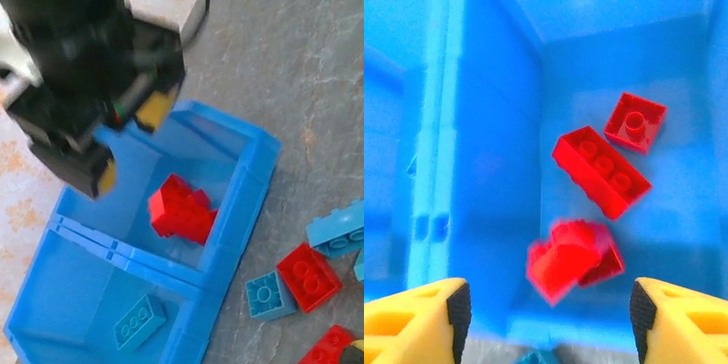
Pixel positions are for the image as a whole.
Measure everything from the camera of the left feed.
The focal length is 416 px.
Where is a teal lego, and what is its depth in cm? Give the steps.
Location: (139, 322)
Opposite edges: (126, 312), (149, 336)
Apparent size = √((149 − 126)² + (336 − 312)²) = 33 px
Physical size ≈ 3.8 cm
Depth = focal length × physical size / apparent size = 416 × 3.8 / 33 = 47.9 cm
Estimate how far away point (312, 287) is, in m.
0.32
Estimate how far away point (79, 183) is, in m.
0.28
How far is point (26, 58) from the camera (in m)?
0.27
